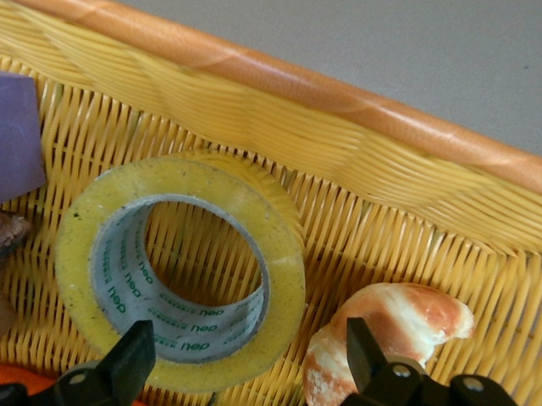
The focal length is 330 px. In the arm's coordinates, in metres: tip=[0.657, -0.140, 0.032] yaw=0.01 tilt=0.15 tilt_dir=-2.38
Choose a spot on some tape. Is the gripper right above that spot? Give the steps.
Tape: pixel (212, 348)
Going straight down, the gripper lands at: (251, 323)
Gap right in the picture: about -0.017 m
Gap up in the picture: about -0.007 m
Picture right, in the arm's axes = (cos(yaw), sin(yaw)) = (cos(0.01), sin(0.01)) = (1.000, 0.010)
Picture up, in the arm's axes = (-sin(yaw), cos(yaw)) = (-0.010, 1.000)
Move = gap right * picture right + gap up * picture up = -0.017 * (1.000, 0.010) + (-0.007) * (-0.010, 1.000) = (-0.017, -0.007) m
Target = tip + move = (0.657, -0.140) + (-0.017, -0.007) = (0.640, -0.147) m
Distance to move = sqrt((-0.017)^2 + (-0.007)^2) = 0.018 m
Lined up (within 0.02 m)? 0.018 < 0.02, so yes
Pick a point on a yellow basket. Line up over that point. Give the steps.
Yellow basket: pixel (405, 196)
Going straight down, the gripper lands at: (251, 323)
Gap right in the picture: about 0.070 m
Gap up in the picture: about 0.065 m
Picture right, in the arm's axes = (cos(yaw), sin(yaw)) = (cos(0.01), sin(0.01)) = (1.000, 0.010)
Picture up, in the arm's axes = (-sin(yaw), cos(yaw)) = (-0.010, 1.000)
Move = gap right * picture right + gap up * picture up = 0.070 * (1.000, 0.010) + 0.065 * (-0.010, 1.000) = (0.069, 0.066) m
Target = tip + move = (0.657, -0.140) + (0.069, 0.066) = (0.726, -0.074) m
Distance to move = sqrt(0.069^2 + 0.066^2) = 0.095 m
Lined up before moving (within 0.02 m)? 0.095 >= 0.02, so no
